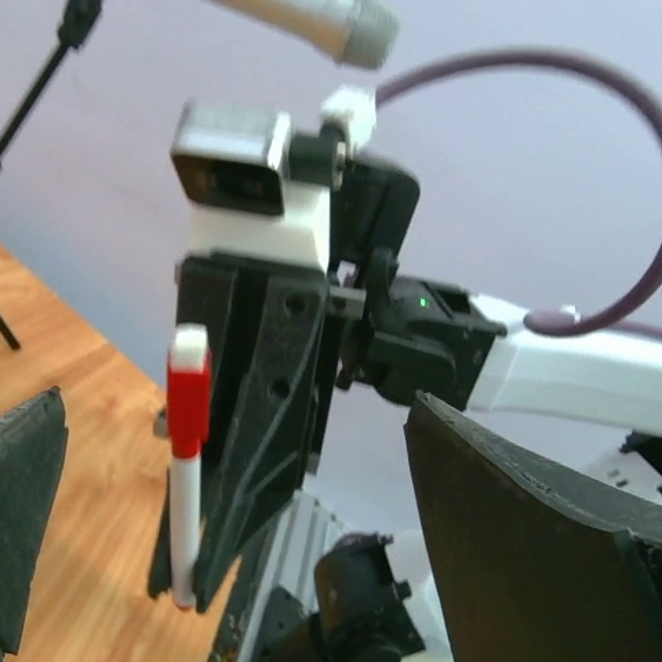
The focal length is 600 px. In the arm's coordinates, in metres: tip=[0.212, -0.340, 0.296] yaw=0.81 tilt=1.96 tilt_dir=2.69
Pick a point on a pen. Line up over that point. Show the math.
Pen: pixel (185, 524)
Going straight down, the gripper lands: below the image
Offset right in the image ≈ 0.021 m
Offset up in the image ≈ 0.023 m
Image right, in the arm's axes = (cos(yaw), sin(yaw)) = (cos(0.81), sin(0.81)) = (0.689, 0.724)
Image up, in the arm's axes = (-sin(yaw), cos(yaw)) = (-0.724, 0.689)
Move = offset right · image right + offset up · image up = 0.021 · (0.689, 0.724) + 0.023 · (-0.724, 0.689) = (-0.002, 0.031) m
Goal = tip + move = (0.212, -0.340) + (-0.002, 0.031) = (0.210, -0.309) m
Length of the move = √((-0.002)² + 0.031²) = 0.031 m
Lined up before the move (within 0.02 m)? 0.031 ≥ 0.02, so no
